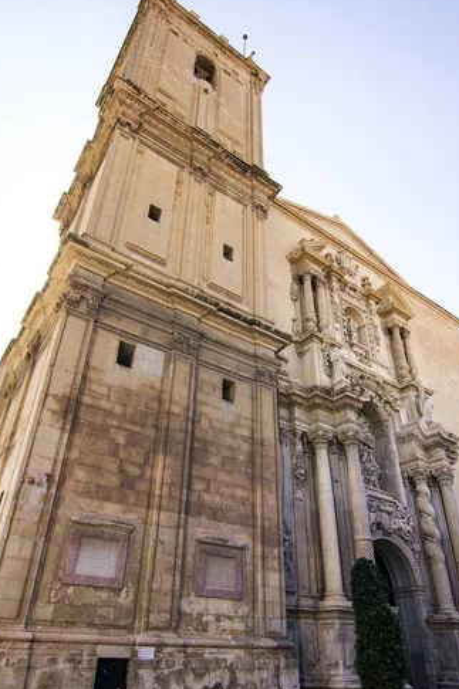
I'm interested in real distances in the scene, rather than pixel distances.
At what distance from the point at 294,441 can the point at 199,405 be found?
4.51 meters

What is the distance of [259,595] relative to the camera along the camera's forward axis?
12.5 meters

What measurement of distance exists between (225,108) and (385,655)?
2231cm

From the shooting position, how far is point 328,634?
548 inches

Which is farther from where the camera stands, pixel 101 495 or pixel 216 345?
pixel 216 345

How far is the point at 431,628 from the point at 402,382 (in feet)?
32.9

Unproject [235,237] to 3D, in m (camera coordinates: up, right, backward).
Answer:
(4.00, 0.21, -19.60)

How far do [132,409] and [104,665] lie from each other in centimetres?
548

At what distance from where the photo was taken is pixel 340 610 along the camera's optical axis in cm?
1408

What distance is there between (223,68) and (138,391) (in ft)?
63.8

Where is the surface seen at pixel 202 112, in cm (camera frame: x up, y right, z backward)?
(998, -118, -2262)

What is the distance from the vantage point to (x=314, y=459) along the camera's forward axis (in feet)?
56.9

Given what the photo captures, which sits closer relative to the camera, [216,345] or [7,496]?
[7,496]

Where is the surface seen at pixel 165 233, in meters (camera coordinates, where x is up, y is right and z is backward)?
(3.66, -2.12, -17.21)

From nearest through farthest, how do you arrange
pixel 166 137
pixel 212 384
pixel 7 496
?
1. pixel 7 496
2. pixel 212 384
3. pixel 166 137

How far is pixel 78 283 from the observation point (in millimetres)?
13408

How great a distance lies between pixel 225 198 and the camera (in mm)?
20364

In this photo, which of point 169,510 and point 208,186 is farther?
point 208,186

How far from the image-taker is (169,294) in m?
15.1

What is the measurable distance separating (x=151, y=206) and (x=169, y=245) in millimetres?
1591

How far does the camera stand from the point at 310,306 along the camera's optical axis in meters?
21.5

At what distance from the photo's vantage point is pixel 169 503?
12.0 metres

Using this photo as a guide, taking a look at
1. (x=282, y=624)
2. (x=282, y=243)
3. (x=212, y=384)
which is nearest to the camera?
(x=282, y=624)
